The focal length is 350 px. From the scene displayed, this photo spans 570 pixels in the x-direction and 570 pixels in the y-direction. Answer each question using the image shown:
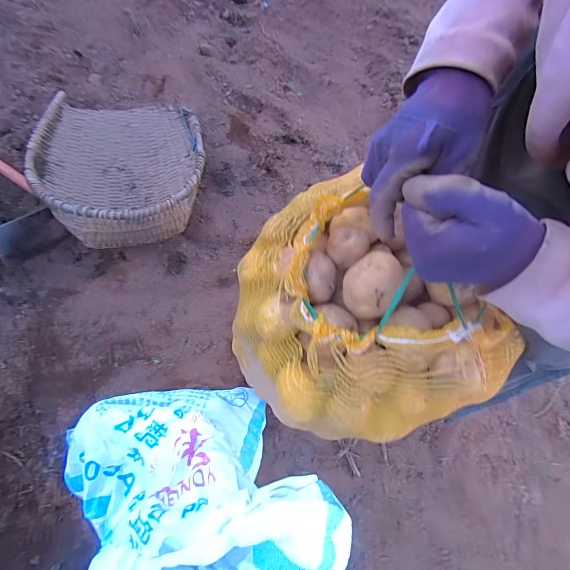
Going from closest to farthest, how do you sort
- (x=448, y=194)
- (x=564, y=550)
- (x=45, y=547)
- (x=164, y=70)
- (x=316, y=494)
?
(x=448, y=194), (x=316, y=494), (x=45, y=547), (x=564, y=550), (x=164, y=70)

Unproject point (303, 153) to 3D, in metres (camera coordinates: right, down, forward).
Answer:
(0.070, -0.492, 1.296)

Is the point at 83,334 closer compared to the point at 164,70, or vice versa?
the point at 83,334

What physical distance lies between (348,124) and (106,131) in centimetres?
93.3

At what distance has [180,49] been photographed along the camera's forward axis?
4.593ft

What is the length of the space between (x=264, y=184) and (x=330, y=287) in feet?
3.068

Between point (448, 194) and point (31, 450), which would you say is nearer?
point (448, 194)

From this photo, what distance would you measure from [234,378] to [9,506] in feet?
2.142

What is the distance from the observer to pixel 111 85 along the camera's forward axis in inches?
53.53

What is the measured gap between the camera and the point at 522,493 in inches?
41.90

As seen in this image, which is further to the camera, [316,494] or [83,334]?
[83,334]

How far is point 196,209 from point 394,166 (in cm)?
104.8

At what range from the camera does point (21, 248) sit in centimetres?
103.5

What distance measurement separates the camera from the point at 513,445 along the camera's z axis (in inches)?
43.42

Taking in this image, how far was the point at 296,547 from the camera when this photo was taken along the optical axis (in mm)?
388

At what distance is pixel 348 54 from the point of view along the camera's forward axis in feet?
5.184

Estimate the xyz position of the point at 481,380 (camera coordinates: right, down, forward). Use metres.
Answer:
(0.186, 0.091, 0.328)

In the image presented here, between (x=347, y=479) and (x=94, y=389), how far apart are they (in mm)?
773

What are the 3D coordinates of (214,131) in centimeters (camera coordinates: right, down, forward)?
(-26.1, -56.8, 127.7)

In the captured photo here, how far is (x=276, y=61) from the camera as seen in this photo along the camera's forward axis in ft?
4.761

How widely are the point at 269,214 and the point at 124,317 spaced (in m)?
0.573

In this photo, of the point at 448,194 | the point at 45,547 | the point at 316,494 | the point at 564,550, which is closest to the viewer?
the point at 448,194

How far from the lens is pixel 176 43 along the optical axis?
141.5 centimetres
